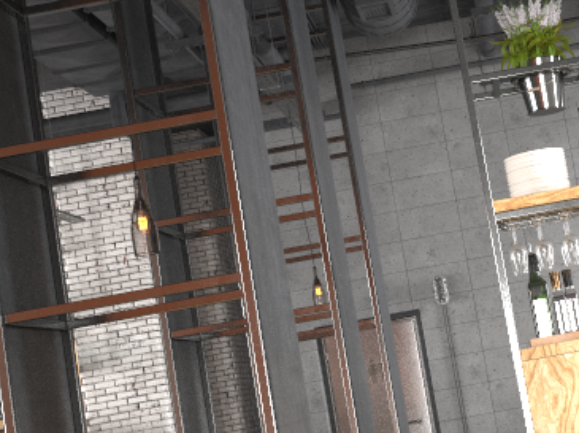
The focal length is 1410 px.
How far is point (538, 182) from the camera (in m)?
7.67
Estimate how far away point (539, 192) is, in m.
7.66
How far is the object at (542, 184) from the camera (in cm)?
768.0
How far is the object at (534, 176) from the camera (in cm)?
768.5
